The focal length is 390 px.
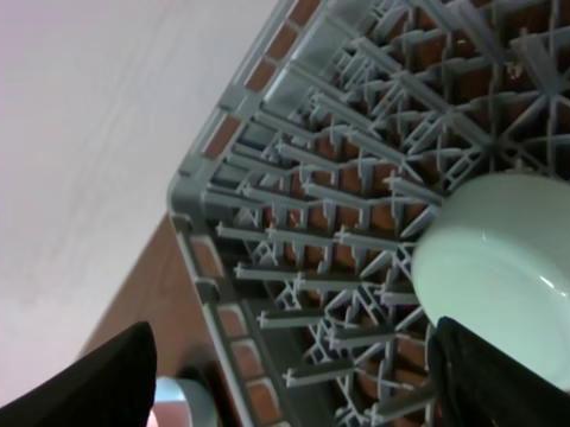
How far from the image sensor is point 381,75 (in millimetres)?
368

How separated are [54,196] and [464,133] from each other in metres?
0.536

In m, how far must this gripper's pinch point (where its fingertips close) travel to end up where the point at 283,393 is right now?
0.271

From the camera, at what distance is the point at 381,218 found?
0.349 m

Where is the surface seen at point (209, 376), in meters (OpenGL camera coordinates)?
(-0.099, -0.216, -0.508)

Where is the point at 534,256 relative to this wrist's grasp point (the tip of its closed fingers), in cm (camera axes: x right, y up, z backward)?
(10.9, 1.6, -7.1)

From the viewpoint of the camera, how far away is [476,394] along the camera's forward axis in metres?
0.066

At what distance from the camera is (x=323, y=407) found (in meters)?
0.348

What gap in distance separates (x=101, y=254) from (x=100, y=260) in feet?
0.056

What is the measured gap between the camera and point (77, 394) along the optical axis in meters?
0.065

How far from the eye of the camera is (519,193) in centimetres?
18.4

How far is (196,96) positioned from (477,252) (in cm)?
44.7

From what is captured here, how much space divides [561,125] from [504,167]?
0.043 metres

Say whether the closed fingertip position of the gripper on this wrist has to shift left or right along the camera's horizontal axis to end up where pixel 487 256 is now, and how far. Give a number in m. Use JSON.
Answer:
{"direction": "right", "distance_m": 0.096}

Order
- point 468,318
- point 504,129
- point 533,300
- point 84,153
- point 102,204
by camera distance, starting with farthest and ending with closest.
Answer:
point 102,204, point 84,153, point 504,129, point 468,318, point 533,300

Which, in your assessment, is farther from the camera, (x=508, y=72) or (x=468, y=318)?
(x=508, y=72)

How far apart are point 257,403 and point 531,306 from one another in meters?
0.235

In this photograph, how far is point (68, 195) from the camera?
0.558m

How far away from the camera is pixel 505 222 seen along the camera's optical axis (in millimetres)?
181

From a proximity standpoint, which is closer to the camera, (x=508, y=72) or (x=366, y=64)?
(x=508, y=72)

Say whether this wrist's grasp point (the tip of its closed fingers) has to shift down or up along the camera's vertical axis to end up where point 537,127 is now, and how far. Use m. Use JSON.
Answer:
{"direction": "up", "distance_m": 0.095}

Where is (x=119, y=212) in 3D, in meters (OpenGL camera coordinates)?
(-0.267, 0.001, -0.620)

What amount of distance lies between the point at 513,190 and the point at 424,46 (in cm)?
20.4

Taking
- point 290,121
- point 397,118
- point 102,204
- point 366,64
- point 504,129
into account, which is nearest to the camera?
point 504,129

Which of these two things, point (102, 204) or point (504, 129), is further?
point (102, 204)

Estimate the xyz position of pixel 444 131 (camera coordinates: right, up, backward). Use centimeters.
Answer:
(12.8, 6.6, -30.7)

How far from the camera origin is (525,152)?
0.871 ft
